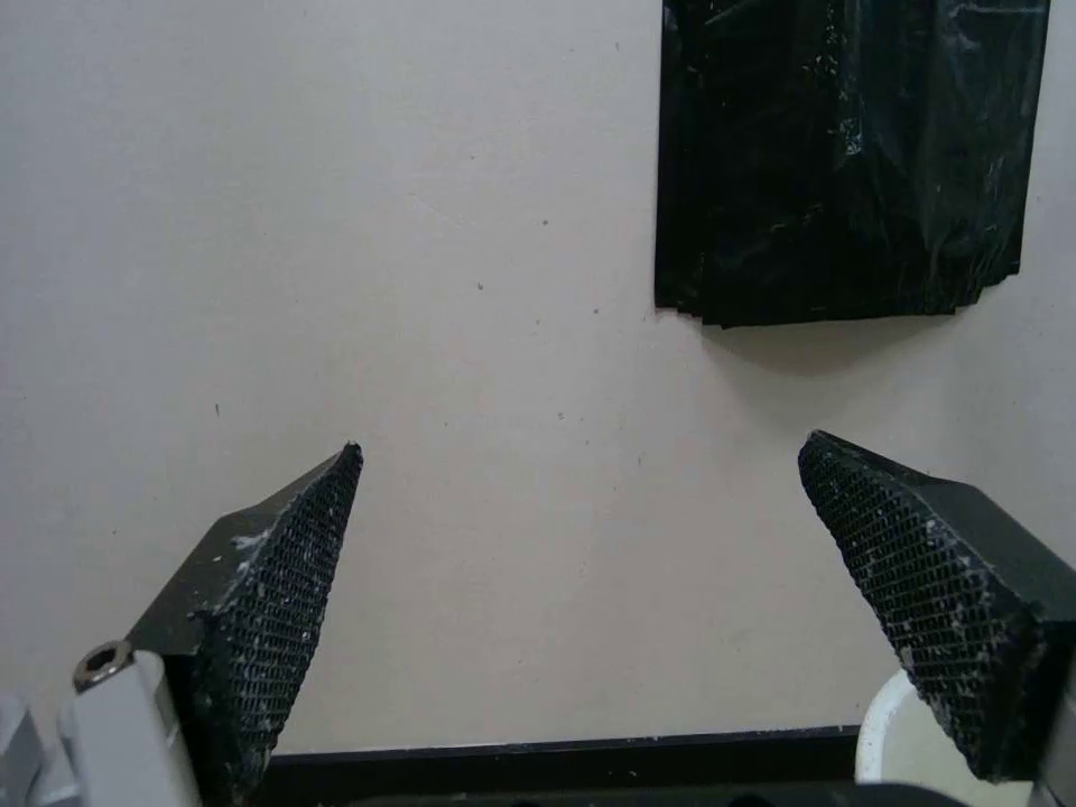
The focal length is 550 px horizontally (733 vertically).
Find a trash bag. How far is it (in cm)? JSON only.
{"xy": [846, 155], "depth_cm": 41.6}
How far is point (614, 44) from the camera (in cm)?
46.5
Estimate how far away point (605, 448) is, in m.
0.535
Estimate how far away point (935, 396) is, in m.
0.517
